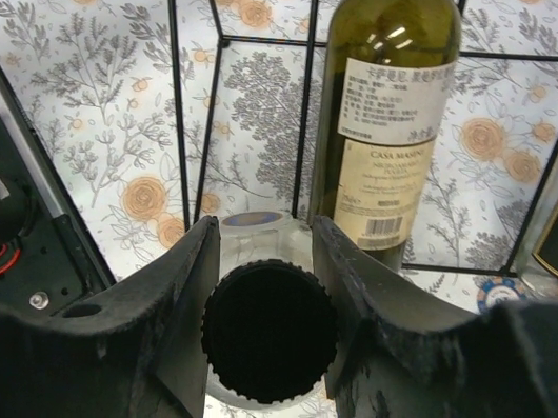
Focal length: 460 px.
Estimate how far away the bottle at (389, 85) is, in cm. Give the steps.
True size ≈ 7.0 cm
Endpoints: (324, 73), (448, 97)
Size in pixels = √((448 - 324)² + (97 - 73)²) = 126 px
Distance = focal length × true size / size in pixels = 460 × 7.0 / 126 = 25.6 cm
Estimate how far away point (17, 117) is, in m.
0.42
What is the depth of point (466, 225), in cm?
38.6
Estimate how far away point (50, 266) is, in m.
0.38
